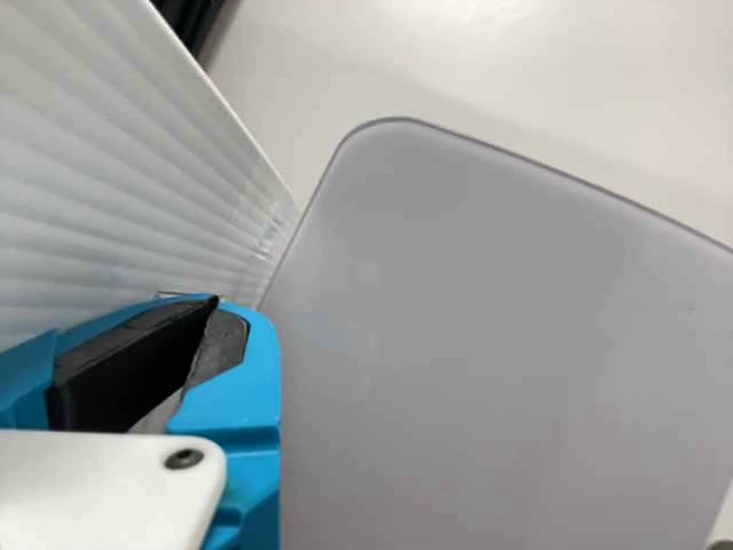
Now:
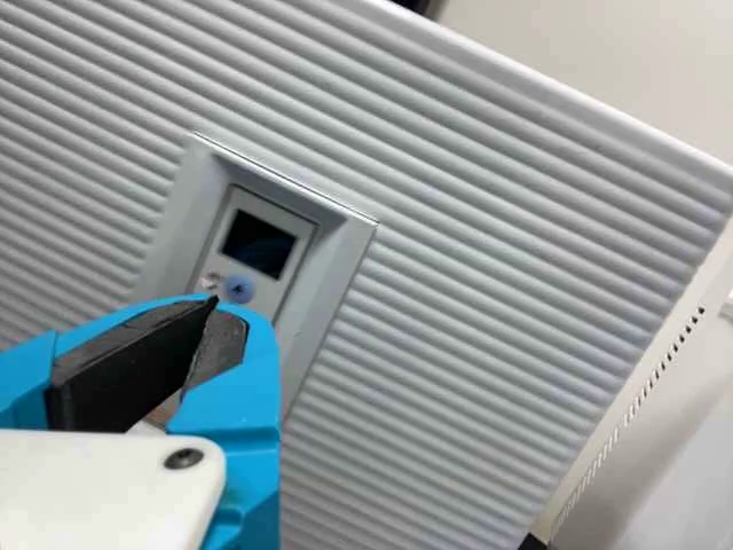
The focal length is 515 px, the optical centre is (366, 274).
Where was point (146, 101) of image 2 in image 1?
out of view
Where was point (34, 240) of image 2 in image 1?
out of view
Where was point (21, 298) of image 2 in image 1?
out of view
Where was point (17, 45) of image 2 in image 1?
out of view
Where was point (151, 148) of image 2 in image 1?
out of view
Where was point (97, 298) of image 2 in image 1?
out of view
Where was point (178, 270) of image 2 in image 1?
out of view
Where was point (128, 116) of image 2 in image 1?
out of view
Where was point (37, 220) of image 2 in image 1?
out of view
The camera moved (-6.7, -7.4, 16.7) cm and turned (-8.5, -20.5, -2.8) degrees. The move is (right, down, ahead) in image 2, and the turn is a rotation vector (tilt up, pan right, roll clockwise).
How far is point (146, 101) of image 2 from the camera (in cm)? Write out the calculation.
Match in image 1: out of view, so can't triangulate
Depth by eye ≈ 22.6 cm
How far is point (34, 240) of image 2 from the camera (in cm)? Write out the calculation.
Match in image 1: out of view, so can't triangulate
Depth by eye ≈ 24.6 cm
